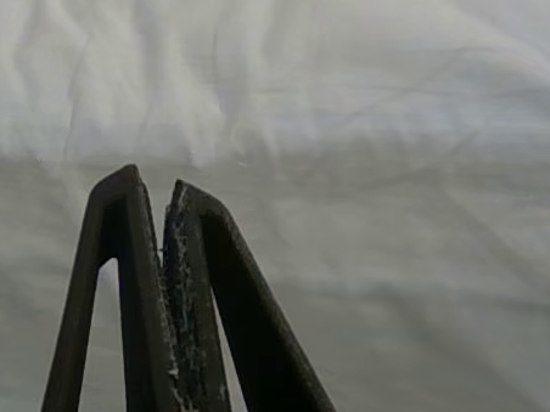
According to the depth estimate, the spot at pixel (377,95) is three hundred twenty-six millimetres from the camera.
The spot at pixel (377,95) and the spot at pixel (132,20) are one hundred six millimetres apart.
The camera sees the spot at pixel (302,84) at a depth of three hundred twenty-three millimetres.
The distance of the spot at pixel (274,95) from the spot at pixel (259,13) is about forty millimetres.
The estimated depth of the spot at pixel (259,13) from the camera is three hundred thirty-seven millimetres.
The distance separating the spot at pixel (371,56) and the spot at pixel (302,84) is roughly thirty millimetres.
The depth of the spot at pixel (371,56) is three hundred thirty-one millimetres.
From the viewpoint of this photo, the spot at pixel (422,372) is three hundred seventy-four millimetres away.
